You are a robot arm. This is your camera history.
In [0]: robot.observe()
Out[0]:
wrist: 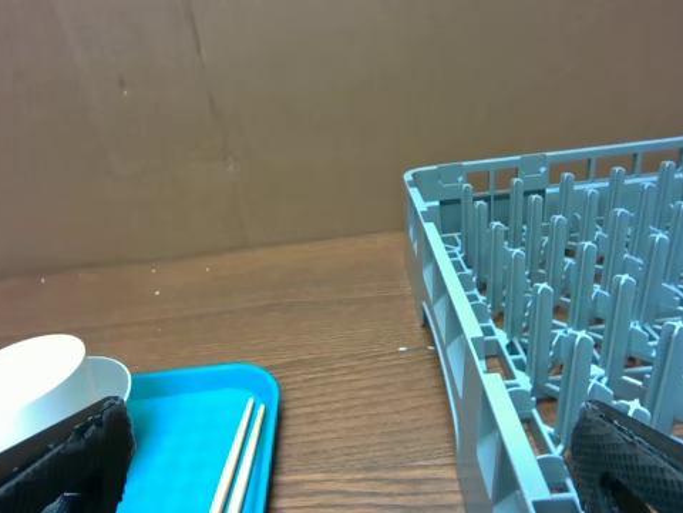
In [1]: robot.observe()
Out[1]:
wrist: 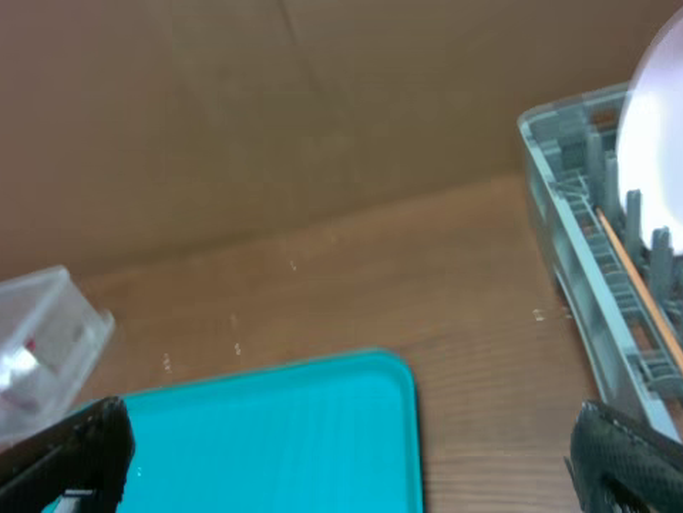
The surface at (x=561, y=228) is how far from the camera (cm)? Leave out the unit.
36.7
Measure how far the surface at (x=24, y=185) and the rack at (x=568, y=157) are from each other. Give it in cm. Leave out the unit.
76.7
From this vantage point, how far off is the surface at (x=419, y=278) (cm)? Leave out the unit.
51.1
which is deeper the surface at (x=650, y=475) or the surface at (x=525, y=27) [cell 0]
surface at (x=525, y=27)
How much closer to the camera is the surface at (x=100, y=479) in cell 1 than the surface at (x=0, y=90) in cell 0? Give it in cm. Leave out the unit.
46.0
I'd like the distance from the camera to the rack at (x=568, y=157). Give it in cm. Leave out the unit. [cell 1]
50.4
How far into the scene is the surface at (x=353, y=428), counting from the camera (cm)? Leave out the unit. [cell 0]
33.1
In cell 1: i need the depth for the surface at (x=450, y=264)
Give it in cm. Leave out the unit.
51.1
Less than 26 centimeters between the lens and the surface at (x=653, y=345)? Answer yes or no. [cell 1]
no
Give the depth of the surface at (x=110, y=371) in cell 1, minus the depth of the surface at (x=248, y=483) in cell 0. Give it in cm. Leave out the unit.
29.5
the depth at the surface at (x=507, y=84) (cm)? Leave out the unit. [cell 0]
54.5
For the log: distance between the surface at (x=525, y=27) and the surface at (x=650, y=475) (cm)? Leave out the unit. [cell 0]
56.0
